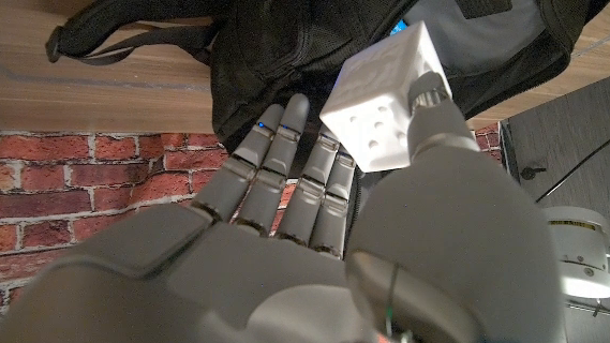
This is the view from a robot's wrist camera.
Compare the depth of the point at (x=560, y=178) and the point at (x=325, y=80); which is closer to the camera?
That's the point at (x=325, y=80).

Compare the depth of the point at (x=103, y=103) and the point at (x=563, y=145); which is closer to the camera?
That's the point at (x=103, y=103).

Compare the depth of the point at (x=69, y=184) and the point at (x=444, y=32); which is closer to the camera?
That's the point at (x=444, y=32).

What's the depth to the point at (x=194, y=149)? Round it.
Looks like 71 centimeters.

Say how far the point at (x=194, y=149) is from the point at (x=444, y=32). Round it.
I get 65 centimeters.

